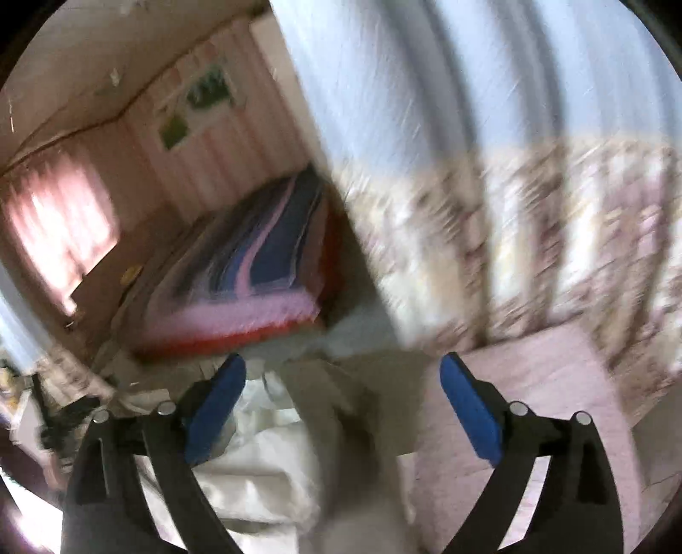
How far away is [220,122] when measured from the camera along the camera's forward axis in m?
2.356

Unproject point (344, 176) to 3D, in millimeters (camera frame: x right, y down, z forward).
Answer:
(3, -109, 260)

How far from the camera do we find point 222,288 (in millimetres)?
1243

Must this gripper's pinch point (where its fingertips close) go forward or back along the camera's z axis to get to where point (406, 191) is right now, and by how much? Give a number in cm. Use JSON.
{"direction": "forward", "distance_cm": 4.4}

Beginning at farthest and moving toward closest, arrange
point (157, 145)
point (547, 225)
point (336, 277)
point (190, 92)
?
point (157, 145)
point (190, 92)
point (336, 277)
point (547, 225)

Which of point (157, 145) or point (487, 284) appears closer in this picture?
point (487, 284)

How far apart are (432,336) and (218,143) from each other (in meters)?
3.189

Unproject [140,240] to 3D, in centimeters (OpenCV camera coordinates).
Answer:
(-237.0, -47.1, 241.1)

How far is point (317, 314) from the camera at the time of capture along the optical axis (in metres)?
1.304

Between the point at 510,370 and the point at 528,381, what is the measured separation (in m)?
0.027

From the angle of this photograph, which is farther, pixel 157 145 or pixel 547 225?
pixel 157 145

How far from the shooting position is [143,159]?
2.520 metres

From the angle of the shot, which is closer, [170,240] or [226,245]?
[226,245]

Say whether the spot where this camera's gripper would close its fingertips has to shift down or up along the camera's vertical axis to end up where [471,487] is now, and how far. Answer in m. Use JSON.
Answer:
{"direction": "down", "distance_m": 0.166}

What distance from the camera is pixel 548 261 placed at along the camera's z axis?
0.226m

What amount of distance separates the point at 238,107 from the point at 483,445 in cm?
316.7

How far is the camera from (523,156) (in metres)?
0.148

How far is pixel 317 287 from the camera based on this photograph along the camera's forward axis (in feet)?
4.318

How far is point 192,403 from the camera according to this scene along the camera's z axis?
0.235ft

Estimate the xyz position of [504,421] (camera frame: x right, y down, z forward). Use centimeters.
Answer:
(5.2, 4.5, 6.2)

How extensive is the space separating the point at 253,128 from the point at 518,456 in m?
3.125

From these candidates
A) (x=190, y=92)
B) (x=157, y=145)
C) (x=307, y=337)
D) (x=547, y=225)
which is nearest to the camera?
(x=547, y=225)

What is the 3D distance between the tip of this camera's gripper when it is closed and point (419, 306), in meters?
0.157

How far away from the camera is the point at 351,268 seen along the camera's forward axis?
5.980 feet

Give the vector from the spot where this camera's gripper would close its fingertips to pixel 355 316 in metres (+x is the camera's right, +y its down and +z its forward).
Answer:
(0.079, 0.169, 1.328)

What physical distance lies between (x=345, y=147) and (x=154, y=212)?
11.621ft

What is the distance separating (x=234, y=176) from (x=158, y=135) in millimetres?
1274
